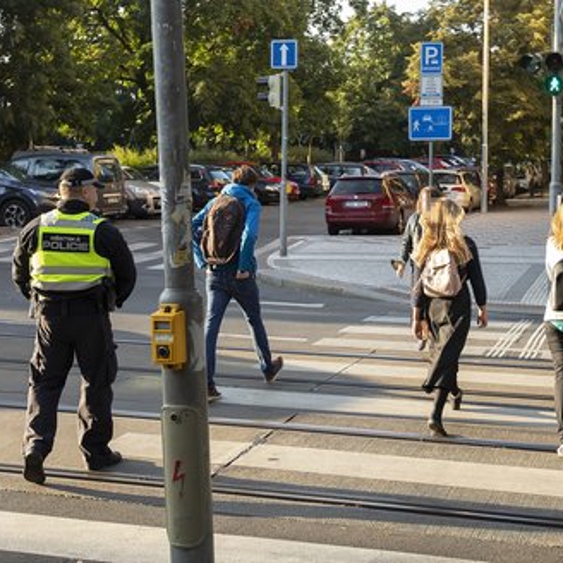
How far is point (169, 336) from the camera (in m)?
3.941
